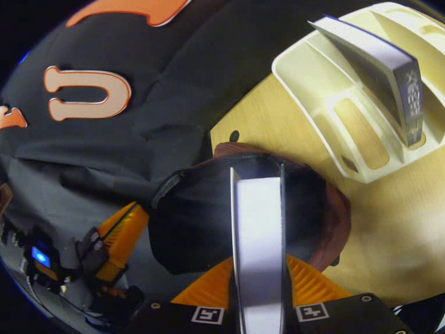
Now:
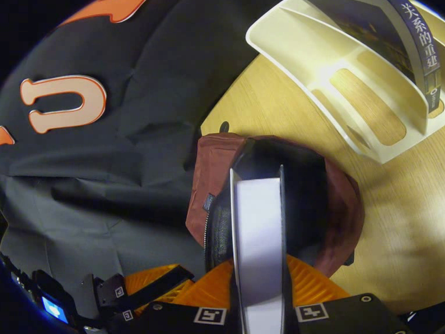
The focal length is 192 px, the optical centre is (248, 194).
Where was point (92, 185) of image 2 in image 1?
[101, 176]
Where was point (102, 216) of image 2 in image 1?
[108, 206]
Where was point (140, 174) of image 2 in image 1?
[149, 170]
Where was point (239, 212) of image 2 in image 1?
moved
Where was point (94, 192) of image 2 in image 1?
[104, 184]
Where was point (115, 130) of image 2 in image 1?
[131, 127]
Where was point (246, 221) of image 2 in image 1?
moved
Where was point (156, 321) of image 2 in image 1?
on the gripper
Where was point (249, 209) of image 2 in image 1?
moved
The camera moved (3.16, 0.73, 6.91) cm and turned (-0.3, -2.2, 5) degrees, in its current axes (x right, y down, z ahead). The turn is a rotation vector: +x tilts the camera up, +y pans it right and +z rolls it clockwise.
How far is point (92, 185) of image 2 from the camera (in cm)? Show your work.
Same point in image 1: (101, 176)
Lens distortion: too large to triangulate
Estimated depth ≈ 52.1 cm
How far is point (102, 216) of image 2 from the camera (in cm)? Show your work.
Same point in image 1: (108, 206)
Lens distortion: too large to triangulate
Estimated depth ≈ 60.7 cm
